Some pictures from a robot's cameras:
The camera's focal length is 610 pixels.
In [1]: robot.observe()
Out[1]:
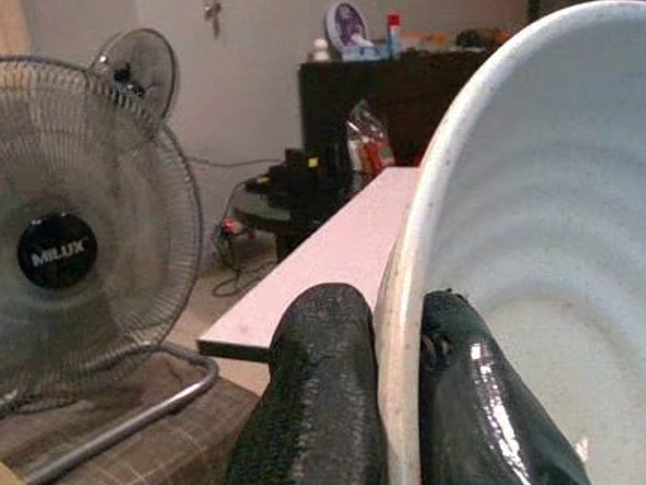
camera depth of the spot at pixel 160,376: 0.96 m
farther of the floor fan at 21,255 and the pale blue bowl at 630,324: the floor fan
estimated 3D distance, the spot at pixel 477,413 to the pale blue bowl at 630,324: 0.10 m
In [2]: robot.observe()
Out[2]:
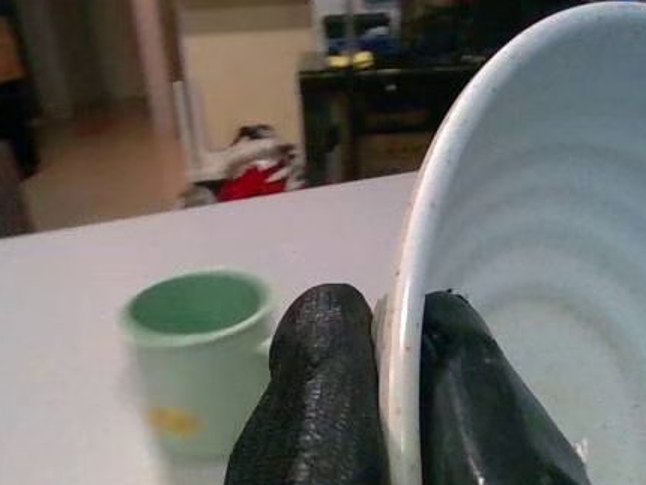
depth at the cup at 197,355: 0.30 m
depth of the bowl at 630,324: 0.14 m
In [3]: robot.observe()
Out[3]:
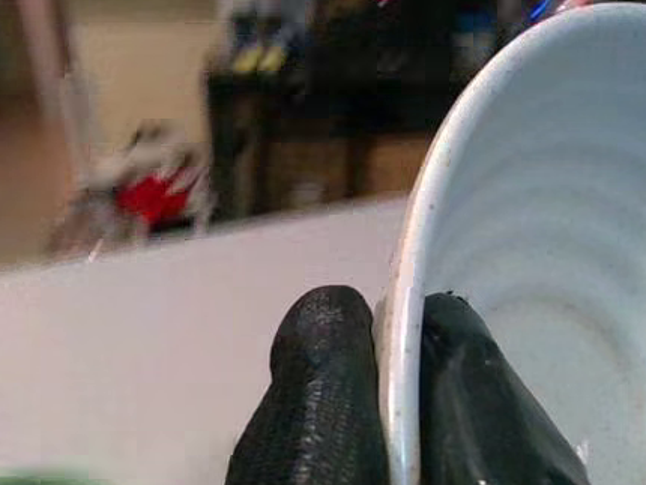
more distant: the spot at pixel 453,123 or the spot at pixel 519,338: the spot at pixel 519,338
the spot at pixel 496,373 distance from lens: 0.07 m
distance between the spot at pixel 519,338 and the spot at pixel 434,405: 0.08 m
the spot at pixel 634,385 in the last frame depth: 0.15 m
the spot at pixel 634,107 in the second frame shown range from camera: 0.13 m
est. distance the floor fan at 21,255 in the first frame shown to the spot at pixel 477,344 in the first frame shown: 0.77 m
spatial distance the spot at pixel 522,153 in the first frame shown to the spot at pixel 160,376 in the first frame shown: 0.92 m
